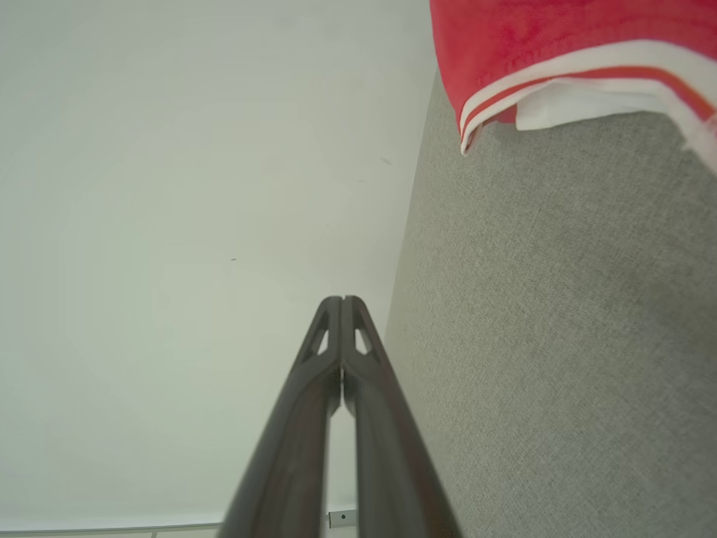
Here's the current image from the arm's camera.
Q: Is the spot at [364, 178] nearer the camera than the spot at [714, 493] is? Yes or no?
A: no
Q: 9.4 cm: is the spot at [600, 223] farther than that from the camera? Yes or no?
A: yes
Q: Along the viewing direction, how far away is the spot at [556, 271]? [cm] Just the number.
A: 17.0
